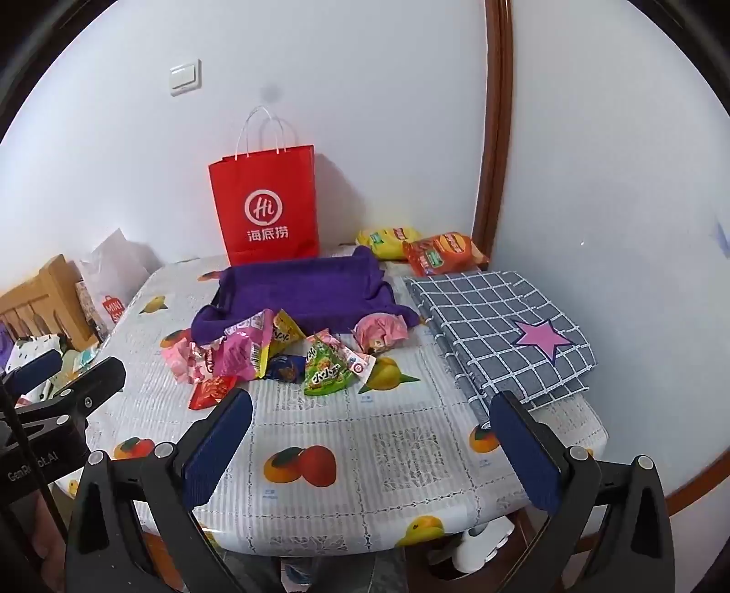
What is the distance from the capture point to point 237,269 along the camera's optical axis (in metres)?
0.569

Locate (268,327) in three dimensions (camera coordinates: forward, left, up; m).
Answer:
(0.374, 0.145, -0.025)

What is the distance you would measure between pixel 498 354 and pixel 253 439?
34.8 centimetres

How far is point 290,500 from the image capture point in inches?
9.30

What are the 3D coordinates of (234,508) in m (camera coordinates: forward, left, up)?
(0.216, 0.146, -0.212)

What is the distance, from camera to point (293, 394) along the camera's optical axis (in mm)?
352

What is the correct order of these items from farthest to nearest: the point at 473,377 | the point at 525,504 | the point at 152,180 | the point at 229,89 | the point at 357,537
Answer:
1. the point at 152,180
2. the point at 229,89
3. the point at 473,377
4. the point at 525,504
5. the point at 357,537

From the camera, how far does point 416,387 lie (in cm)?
36.6

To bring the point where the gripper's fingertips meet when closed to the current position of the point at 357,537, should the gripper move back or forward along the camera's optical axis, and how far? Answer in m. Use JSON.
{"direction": "forward", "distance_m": 0.080}

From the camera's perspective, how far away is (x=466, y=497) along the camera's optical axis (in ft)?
0.788

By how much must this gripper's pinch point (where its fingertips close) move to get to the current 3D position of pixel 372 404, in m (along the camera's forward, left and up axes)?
(0.214, 0.001, -0.084)

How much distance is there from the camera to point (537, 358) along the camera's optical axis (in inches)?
14.31

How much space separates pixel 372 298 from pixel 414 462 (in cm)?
30.9

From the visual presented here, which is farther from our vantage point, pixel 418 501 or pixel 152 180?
pixel 152 180

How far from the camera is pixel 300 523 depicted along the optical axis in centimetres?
21.6

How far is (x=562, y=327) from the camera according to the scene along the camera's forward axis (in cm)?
42.4

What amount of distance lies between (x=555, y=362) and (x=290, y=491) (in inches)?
15.62

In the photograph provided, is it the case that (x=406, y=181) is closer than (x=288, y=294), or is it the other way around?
(x=288, y=294)

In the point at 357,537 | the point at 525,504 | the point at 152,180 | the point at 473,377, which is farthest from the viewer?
the point at 152,180

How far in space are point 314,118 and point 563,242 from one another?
627 millimetres

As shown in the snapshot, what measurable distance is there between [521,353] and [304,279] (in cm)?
44.1

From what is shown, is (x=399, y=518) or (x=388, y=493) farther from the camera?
(x=388, y=493)

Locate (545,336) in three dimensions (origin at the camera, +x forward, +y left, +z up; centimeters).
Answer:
(40.5, -29.1, -4.5)

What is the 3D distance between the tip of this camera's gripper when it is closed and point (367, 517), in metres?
0.198

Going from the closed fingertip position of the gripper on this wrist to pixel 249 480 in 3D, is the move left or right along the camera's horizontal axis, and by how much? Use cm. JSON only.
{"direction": "left", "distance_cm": 13.7}

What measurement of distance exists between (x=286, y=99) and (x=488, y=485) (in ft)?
2.618

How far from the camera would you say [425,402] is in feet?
1.136
